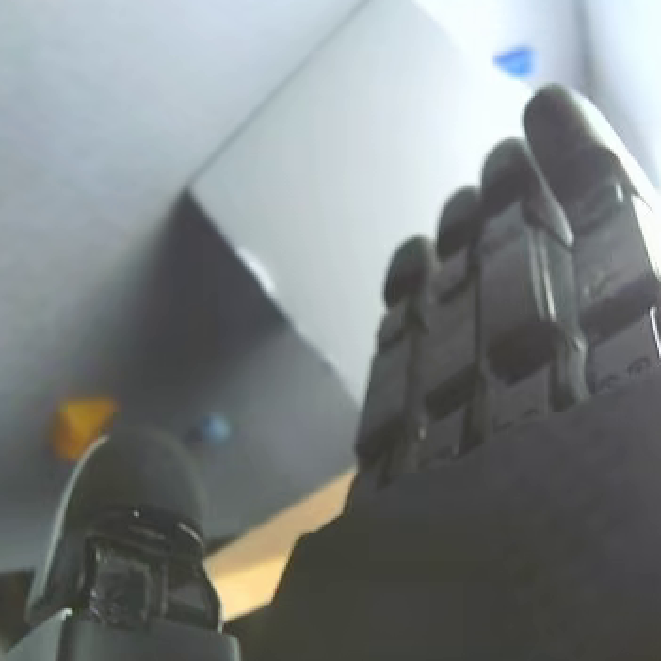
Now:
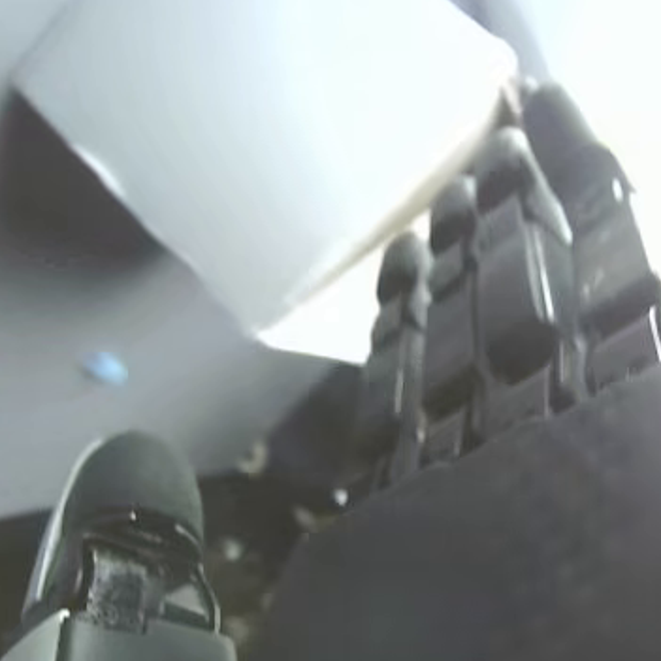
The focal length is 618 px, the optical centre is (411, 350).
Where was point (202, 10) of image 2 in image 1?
[364, 140]
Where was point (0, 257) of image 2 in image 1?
[148, 331]
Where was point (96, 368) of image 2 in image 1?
[205, 427]
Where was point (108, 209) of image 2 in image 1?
[243, 292]
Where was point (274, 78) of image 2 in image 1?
[426, 206]
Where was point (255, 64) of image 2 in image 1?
[409, 193]
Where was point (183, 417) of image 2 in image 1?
[272, 474]
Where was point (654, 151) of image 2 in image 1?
out of view
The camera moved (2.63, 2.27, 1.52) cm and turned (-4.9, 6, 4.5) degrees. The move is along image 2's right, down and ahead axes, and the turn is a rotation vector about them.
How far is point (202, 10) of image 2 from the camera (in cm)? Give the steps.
Same point in image 1: (364, 140)
Lens distortion: small
Without the rotation = (364, 140) rotated by (4.9, -6, -4.5) degrees = (276, 83)
Shift in x = 276 − 202 = 74 px
Pixels from centre = 276 − 411 = -135 px
Depth = (focal length × move right − pixels from centre × move ahead) ÷ shift = (618 × 2.63 − (-135) × 1.52) ÷ 74 = (1625.34 − (-205.2)) ÷ 74 = 1830.54 ÷ 74 = 24.7 cm
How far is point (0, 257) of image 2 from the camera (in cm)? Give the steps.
Same point in image 1: (148, 331)
Lens distortion: small
Without the rotation = (148, 331) rotated by (4.9, -6, -4.5) degrees = (63, 300)
Shift in x = 63 − 0 = 63 px
Pixels from centre = 63 − 411 = -348 px
Depth = (focal length × move right − pixels from centre × move ahead) ÷ shift = (618 × 2.63 − (-348) × 1.52) ÷ 63 = (1625.34 − (-528.96)) ÷ 63 = 2154.3 ÷ 63 = 34.2 cm
